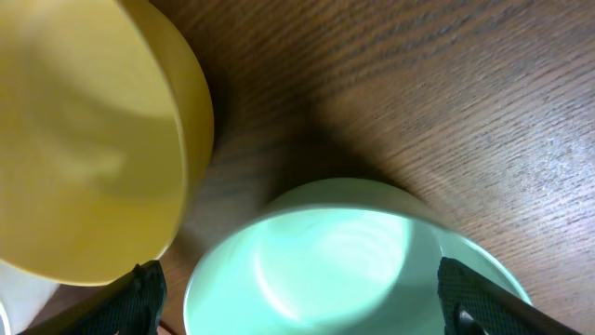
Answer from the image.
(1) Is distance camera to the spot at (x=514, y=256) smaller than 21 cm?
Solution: Yes
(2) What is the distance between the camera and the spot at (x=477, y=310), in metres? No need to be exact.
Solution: ~0.07 m
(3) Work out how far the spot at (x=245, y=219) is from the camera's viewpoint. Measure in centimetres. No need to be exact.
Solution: ~15 cm
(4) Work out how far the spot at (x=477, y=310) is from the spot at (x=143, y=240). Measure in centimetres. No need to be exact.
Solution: ~12 cm
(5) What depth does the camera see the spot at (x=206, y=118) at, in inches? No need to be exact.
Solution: ~5 in
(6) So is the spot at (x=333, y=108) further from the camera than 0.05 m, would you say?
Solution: Yes
